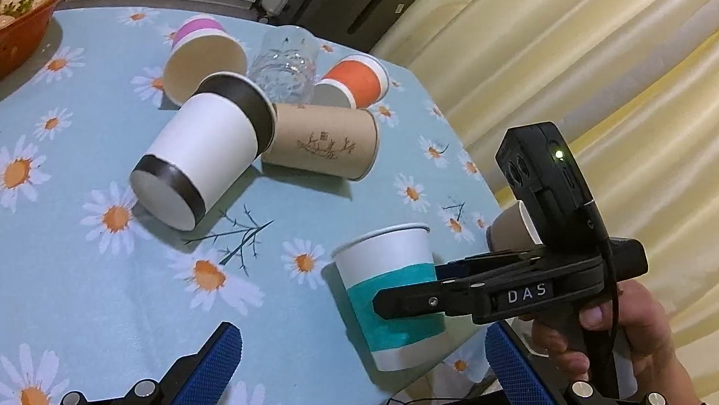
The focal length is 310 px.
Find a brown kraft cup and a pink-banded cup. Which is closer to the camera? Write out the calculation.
Brown kraft cup: at (322, 141), depth ≈ 23.1 cm
Pink-banded cup: at (203, 57), depth ≈ 18.7 cm
Compare the depths: 18.7 < 23.1
Answer: pink-banded cup
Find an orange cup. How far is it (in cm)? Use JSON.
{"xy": [357, 82], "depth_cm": 29.8}
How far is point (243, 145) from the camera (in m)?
0.177
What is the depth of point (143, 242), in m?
0.157
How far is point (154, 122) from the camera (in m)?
0.195
